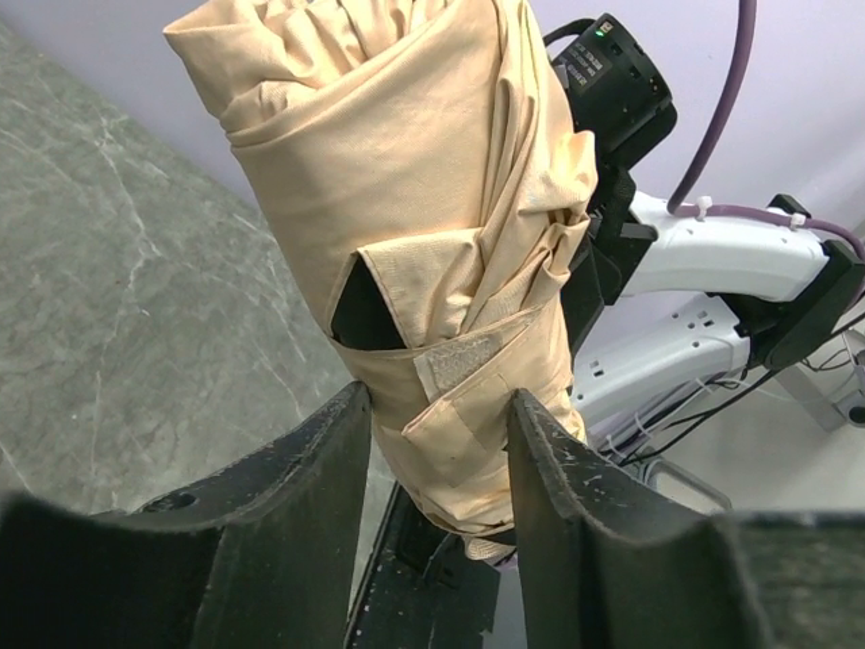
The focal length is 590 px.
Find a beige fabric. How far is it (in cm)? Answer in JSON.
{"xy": [384, 102], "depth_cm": 9.3}
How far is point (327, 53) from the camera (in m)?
0.09
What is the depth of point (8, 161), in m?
0.54
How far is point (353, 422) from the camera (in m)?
0.12
